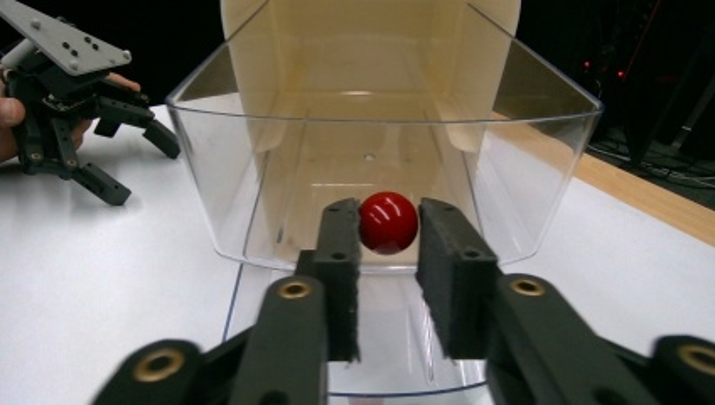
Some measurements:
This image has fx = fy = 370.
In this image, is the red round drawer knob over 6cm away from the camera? yes
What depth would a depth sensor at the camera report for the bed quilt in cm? I can't see the bed quilt here.
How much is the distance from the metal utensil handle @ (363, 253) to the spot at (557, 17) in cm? This photo doesn't show any metal utensil handle.
